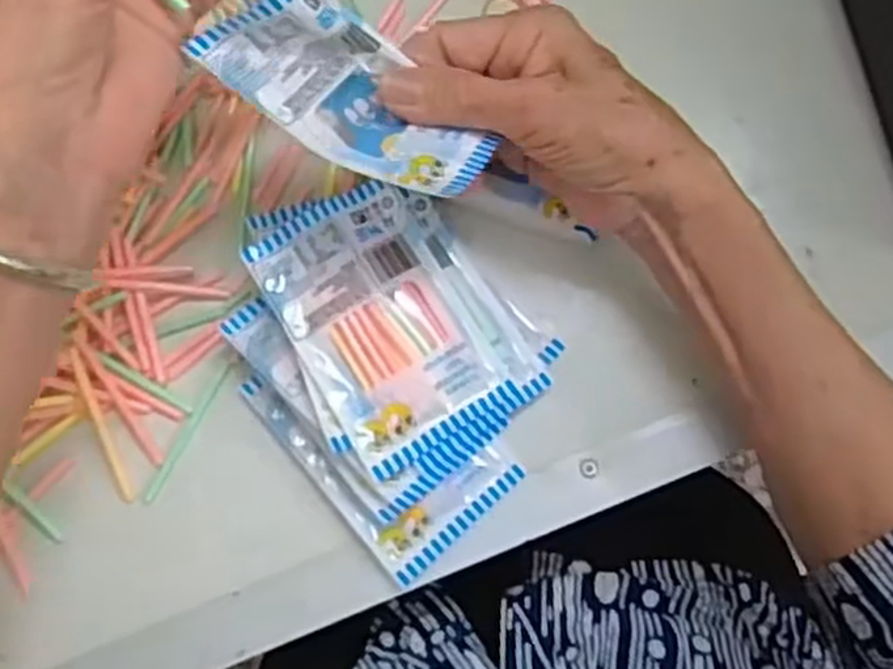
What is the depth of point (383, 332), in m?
0.370
